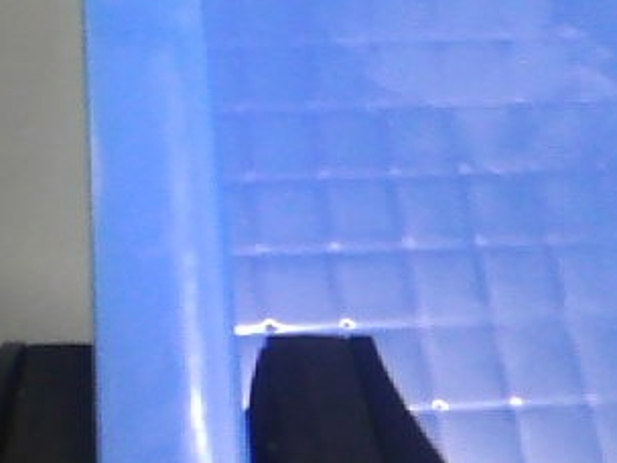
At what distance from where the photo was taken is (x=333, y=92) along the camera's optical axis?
0.984 ft

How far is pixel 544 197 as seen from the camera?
0.934 ft

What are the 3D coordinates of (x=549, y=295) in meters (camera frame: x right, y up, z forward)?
(0.062, -0.016, 0.281)

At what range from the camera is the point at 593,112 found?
292 mm

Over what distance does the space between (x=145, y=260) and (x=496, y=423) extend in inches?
7.51

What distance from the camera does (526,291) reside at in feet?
0.931

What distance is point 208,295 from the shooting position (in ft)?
0.354

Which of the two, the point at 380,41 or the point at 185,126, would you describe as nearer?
the point at 185,126

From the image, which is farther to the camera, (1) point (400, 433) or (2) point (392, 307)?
(2) point (392, 307)

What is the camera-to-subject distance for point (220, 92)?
319 mm

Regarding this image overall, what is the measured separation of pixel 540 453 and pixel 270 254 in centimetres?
8.3

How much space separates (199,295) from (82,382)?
0.050 feet

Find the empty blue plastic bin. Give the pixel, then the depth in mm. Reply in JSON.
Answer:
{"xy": [475, 78], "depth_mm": 292}

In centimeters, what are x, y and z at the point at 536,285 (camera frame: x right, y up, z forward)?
(6.0, -1.4, 28.3)

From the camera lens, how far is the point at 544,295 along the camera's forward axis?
28.1 cm

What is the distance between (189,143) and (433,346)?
0.189m

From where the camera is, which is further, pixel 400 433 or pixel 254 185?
pixel 254 185

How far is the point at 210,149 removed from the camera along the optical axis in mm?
108
